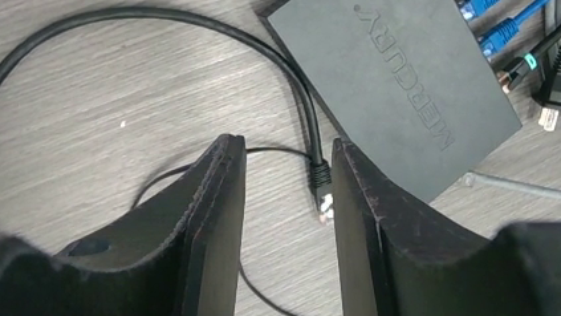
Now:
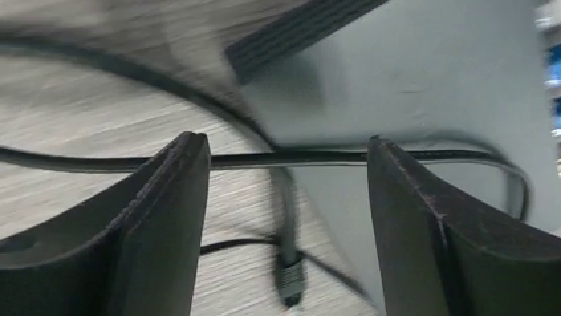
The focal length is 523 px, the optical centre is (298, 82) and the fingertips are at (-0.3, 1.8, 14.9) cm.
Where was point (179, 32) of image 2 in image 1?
[233, 4]
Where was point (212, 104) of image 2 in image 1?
[258, 44]
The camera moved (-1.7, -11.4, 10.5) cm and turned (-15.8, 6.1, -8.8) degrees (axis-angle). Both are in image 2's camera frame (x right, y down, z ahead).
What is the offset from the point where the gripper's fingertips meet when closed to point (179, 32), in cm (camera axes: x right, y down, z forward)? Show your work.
Same point in image 1: (233, 4)
Lens distortion: small
Without the rotation = (233, 4) rotated by (15.8, -6.1, 8.8) degrees = (193, -172)
Parallax in y = -172 - 32 = -204 px
Pixels from centre = -172 - 82 = -254 px
Depth = (focal length * move down - pixels from centre * move ahead) / parallax = (523 * (-11.4) - (-254) * 10.5) / (-204) = (-5962.2 - (-2667)) / (-204) = -3295.2 / (-204) = 16.2 cm
Right of the camera = (x - centre x) * depth / focal length = (179 - 298) * 16.2 / 523 = -3.7 cm
Down from the camera = (y - centre y) * depth / focal length = (32 - 82) * 16.2 / 523 = -1.5 cm
From the fingertips = (right, down, depth) - fingertips = (-3.7, -1.5, 16.2) - (-0.3, 1.8, 14.9) = (-3.4, -3.3, 1.3) cm
Between the fingers? no
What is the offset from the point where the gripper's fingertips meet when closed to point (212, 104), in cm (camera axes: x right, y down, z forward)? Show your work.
Same point in image 1: (258, 44)
Lens distortion: small
Without the rotation = (258, 44) rotated by (15.8, -6.1, 8.8) degrees = (215, -120)
Parallax in y = -120 - 104 = -224 px
Pixels from centre = -120 - 82 = -202 px
Depth = (focal length * move down - pixels from centre * move ahead) / parallax = (523 * (-11.4) - (-202) * 10.5) / (-224) = (-5962.2 - (-2121)) / (-224) = -3841.2 / (-224) = 17.1 cm
Right of the camera = (x - centre x) * depth / focal length = (212 - 298) * 17.1 / 523 = -2.8 cm
Down from the camera = (y - centre y) * depth / focal length = (104 - 82) * 17.1 / 523 = 0.7 cm
From the fingertips = (right, down, depth) - fingertips = (-2.8, 0.7, 17.1) - (-0.3, 1.8, 14.9) = (-2.5, -1.1, 2.2) cm
Between the fingers? no
